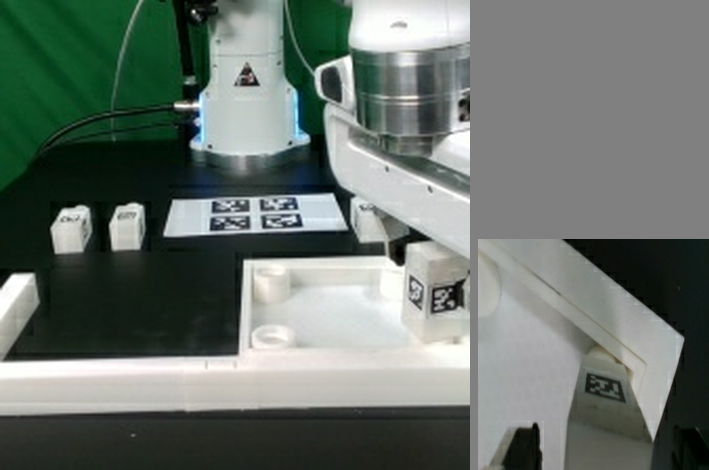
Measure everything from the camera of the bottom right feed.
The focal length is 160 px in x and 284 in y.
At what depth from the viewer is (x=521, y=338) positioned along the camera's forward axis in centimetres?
14.6

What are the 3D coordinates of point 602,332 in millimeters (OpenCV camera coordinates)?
(5, -8, 117)

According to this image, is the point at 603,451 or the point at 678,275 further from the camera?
the point at 678,275

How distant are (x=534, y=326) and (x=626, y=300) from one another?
82mm

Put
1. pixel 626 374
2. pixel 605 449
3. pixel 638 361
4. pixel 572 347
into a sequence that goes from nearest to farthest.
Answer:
pixel 605 449 < pixel 626 374 < pixel 638 361 < pixel 572 347

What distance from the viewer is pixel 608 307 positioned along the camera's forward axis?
0.377 ft

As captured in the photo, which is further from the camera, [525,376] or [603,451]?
[525,376]

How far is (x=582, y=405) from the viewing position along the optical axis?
62mm

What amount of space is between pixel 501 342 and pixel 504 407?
3.5 centimetres

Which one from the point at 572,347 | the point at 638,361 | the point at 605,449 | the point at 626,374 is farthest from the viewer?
the point at 572,347

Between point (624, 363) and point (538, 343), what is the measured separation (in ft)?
0.26

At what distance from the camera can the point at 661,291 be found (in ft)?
0.46

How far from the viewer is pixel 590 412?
59 mm

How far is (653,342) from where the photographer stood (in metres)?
0.12

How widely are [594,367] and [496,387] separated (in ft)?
0.35

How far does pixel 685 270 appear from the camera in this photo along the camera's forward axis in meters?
0.14

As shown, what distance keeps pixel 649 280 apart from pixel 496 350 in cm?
13.9

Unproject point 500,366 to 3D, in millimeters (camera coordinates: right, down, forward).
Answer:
(-87, 7, 149)

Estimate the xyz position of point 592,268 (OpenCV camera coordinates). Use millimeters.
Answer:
(-2, -33, 112)

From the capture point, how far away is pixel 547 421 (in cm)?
15.3

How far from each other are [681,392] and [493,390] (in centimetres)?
17.2

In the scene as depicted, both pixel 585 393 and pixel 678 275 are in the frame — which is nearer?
pixel 585 393

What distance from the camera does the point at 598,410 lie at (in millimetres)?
61
